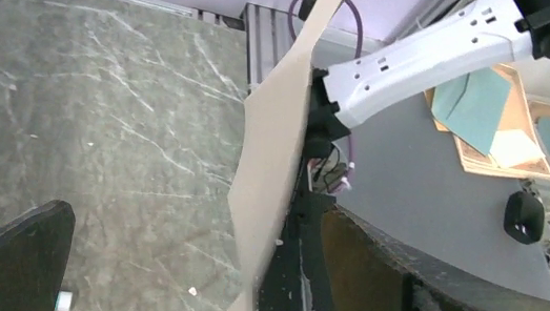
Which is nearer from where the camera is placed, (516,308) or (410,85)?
(516,308)

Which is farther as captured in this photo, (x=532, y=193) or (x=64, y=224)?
(x=532, y=193)

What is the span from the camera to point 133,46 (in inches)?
25.13

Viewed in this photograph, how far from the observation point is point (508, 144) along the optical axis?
2.879 ft

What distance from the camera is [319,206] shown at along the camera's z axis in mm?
636

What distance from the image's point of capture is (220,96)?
662 millimetres

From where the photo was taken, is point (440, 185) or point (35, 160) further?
point (440, 185)

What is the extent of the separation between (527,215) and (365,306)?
30.02 inches

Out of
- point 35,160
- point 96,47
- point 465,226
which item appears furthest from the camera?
point 465,226

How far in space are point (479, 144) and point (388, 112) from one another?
7.15 inches

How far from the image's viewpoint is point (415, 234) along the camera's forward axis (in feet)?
2.265

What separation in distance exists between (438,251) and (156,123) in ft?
1.459

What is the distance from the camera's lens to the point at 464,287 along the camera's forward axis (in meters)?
0.085

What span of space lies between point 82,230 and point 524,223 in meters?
0.661

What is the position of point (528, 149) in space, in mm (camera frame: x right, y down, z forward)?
(454, -10, 887)

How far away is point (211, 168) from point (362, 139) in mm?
263

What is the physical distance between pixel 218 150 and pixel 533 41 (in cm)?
36.9

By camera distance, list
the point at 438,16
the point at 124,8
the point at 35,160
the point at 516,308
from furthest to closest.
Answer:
the point at 438,16
the point at 124,8
the point at 35,160
the point at 516,308

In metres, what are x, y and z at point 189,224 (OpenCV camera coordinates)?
(-0.105, 0.084, 0.548)

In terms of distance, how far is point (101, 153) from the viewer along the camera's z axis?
540mm

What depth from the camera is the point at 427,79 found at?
50.5 centimetres

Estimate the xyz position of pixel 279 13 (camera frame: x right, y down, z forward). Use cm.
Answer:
(0.5, -24.9, 80.3)

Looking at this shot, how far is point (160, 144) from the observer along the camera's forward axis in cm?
58.2
